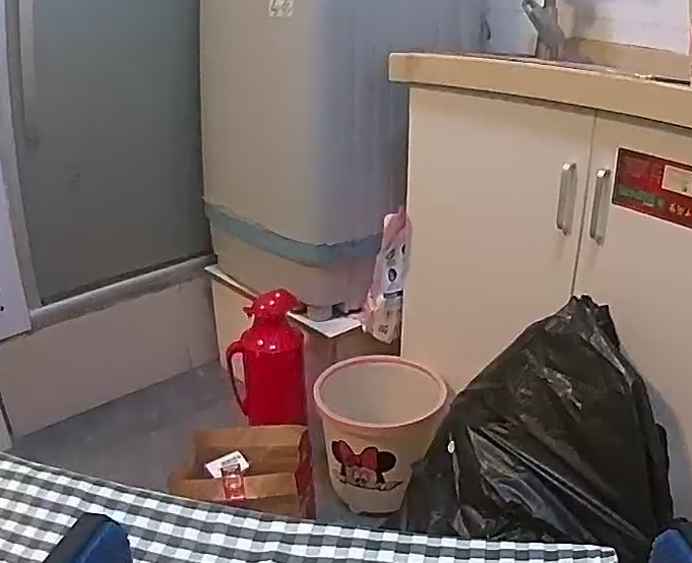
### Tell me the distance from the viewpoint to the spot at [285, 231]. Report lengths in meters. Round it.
1.20m

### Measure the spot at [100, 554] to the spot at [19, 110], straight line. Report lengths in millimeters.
1289mm

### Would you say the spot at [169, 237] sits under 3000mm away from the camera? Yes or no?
yes

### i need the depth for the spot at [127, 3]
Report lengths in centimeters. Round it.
122cm

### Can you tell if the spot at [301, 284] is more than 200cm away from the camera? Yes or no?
no

